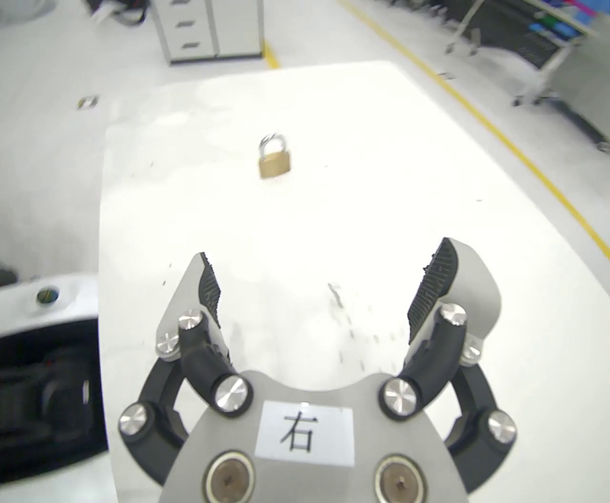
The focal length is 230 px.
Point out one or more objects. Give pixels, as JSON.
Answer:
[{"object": "white label", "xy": [305, 433]}]

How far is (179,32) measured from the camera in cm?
166.4

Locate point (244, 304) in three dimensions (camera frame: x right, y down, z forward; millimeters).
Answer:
(-67, 70, 235)

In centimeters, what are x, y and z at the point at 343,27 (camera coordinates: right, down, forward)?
(42.6, -260.7, 269.6)

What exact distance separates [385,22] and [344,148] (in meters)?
3.891

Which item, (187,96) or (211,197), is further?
(187,96)

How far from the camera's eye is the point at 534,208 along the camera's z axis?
333mm

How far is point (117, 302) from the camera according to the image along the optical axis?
228 millimetres

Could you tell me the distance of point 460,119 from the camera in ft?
6.025

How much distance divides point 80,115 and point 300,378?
2.454 metres

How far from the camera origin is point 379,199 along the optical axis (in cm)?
31.6

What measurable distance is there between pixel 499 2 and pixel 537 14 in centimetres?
46.7

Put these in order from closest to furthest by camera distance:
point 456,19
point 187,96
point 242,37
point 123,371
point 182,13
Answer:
point 123,371 → point 187,96 → point 182,13 → point 242,37 → point 456,19

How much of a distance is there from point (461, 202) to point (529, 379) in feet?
0.753

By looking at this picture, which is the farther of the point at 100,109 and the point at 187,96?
the point at 100,109

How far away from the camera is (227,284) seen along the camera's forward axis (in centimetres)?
24.4

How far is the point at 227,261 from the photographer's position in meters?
0.258

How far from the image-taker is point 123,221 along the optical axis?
0.276m
